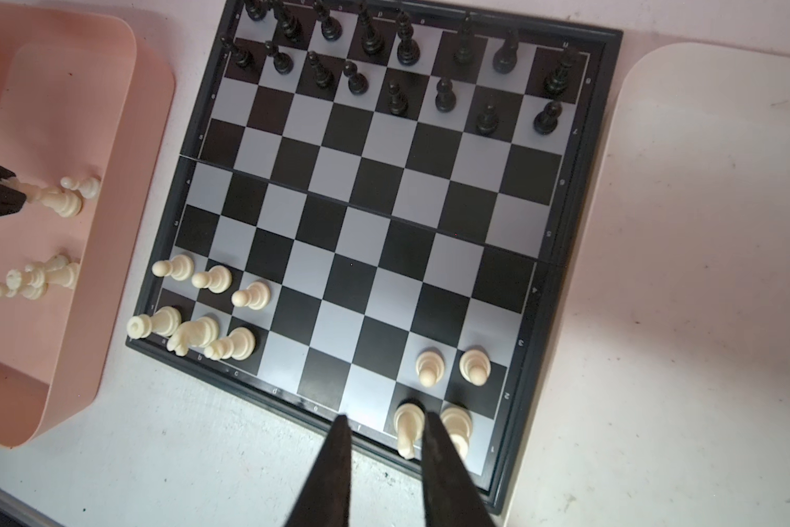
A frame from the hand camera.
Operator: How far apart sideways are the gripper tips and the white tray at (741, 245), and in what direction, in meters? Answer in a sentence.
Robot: The left/right displacement of the white tray at (741, 245) relative to the tool tip is 0.193 meters to the right.
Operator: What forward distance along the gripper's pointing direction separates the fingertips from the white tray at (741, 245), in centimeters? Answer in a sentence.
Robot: The axial distance from the jaws to the white tray at (741, 245) is 10.0 centimeters.
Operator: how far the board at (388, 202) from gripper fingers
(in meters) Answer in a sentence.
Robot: The board at (388, 202) sits 0.132 meters from the gripper's fingertips.
